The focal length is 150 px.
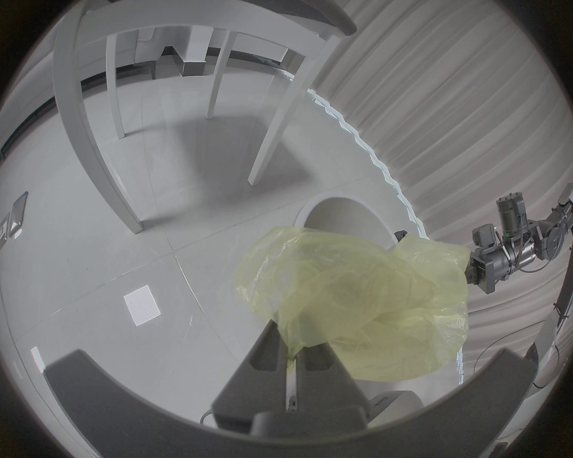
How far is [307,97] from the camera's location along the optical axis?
46.75 inches

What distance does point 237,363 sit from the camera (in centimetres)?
25.5

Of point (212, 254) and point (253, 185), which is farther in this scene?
point (253, 185)

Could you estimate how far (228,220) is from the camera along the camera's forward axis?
1.241ft

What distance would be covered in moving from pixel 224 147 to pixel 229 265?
1.304ft

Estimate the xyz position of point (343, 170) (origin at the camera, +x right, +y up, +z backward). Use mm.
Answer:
(305, 324, -775)

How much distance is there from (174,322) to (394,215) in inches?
45.63

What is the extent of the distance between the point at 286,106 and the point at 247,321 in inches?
17.87

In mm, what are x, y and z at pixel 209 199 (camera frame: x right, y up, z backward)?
(-205, 80, -375)

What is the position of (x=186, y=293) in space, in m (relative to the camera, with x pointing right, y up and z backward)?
(-0.209, -0.132, -0.271)

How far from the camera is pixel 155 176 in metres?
0.32

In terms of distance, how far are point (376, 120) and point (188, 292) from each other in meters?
1.59

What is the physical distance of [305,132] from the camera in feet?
2.54

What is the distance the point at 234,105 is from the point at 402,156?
1260mm

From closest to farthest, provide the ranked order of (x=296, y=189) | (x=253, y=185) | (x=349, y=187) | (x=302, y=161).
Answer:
(x=253, y=185), (x=296, y=189), (x=302, y=161), (x=349, y=187)

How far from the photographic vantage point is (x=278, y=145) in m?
0.60

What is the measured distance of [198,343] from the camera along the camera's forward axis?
24.0 cm

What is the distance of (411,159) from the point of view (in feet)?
3.13

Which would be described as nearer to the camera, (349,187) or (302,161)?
(302,161)

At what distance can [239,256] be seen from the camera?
35.7 centimetres

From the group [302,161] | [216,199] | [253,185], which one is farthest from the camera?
[302,161]

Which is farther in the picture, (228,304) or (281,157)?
(281,157)

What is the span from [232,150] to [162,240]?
1.212 ft
